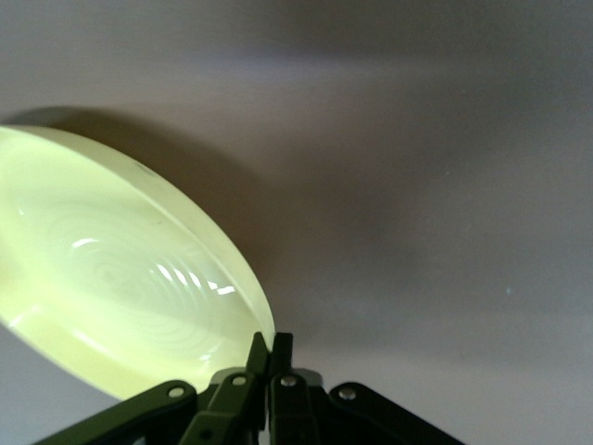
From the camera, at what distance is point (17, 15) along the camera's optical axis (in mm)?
123

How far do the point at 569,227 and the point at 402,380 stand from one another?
128mm

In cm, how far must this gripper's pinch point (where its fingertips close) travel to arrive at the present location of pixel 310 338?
4.4

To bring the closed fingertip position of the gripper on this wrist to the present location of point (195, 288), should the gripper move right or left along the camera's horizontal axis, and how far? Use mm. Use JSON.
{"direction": "left", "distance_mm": 39}

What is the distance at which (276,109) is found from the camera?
0.130m

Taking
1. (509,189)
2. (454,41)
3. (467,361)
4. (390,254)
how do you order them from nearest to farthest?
(454,41) → (509,189) → (390,254) → (467,361)

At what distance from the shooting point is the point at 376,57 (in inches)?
4.53

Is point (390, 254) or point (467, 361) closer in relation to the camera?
point (390, 254)

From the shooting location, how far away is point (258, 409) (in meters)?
0.120

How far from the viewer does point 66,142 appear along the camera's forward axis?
123 mm

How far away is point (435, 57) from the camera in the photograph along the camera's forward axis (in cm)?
11.2

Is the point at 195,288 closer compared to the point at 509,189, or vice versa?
the point at 509,189

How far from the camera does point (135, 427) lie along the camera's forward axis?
9.5 cm

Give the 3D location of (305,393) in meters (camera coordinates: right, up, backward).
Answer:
(0.002, -0.053, -0.112)

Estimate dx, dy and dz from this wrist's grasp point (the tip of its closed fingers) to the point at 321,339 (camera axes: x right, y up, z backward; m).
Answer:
(0.024, -0.006, -0.039)

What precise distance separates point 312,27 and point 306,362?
181 mm

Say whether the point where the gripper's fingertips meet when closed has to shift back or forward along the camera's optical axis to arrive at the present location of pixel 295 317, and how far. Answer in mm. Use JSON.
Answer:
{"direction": "forward", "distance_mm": 31}

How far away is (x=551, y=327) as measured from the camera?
6.80 inches

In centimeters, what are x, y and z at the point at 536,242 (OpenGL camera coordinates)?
(9.8, -0.8, -14.6)

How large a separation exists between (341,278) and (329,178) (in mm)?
55

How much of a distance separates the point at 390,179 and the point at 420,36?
0.050m

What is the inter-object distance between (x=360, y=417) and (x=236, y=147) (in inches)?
4.03

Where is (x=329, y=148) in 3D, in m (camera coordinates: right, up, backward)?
(0.012, 0.028, -0.136)

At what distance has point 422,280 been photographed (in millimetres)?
167

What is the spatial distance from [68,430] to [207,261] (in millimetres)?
77

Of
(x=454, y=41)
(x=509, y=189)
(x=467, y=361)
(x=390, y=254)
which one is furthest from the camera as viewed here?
(x=467, y=361)

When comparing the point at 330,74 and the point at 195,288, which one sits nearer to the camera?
the point at 330,74
